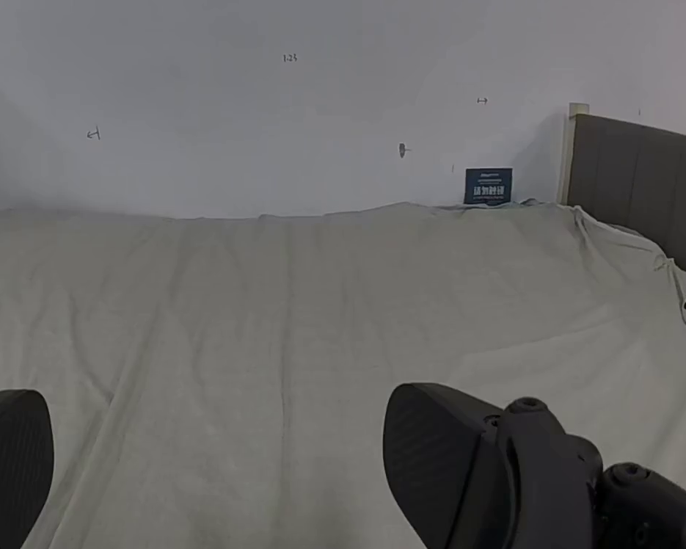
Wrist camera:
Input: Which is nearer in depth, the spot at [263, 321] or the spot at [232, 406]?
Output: The spot at [232, 406]
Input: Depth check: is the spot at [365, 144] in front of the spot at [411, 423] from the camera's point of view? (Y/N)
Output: N
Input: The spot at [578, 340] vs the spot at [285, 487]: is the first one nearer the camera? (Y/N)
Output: N
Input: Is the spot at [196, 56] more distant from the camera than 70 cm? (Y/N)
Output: Y
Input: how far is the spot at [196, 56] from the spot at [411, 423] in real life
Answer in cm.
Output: Approximately 124.0 cm
